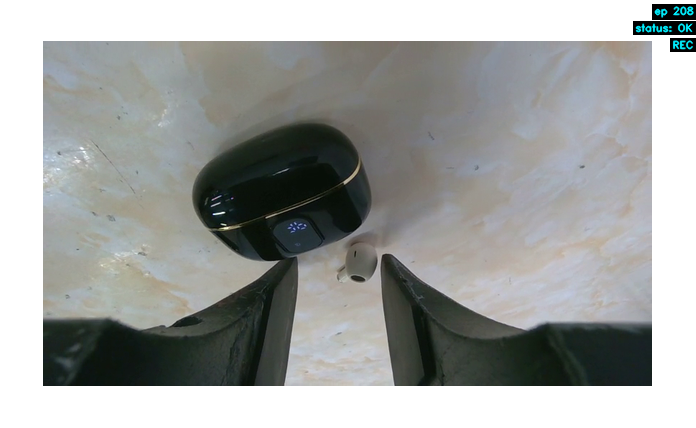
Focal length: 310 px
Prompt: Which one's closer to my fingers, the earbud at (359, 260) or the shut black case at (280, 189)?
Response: That would be the earbud.

